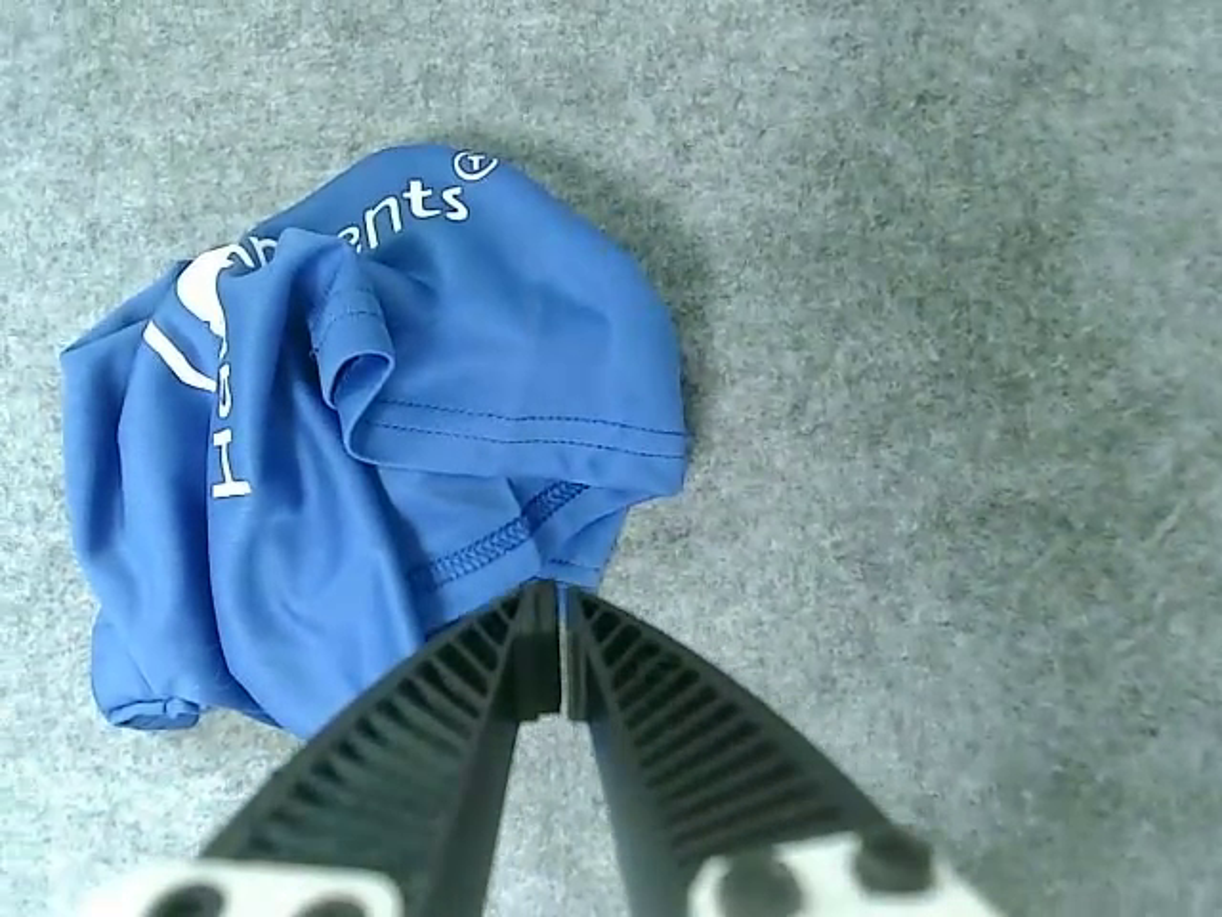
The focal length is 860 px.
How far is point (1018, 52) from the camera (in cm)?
25.1
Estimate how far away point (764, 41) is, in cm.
25.9
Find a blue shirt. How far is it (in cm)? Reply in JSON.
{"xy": [392, 409], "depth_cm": 22.4}
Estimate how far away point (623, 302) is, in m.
0.22
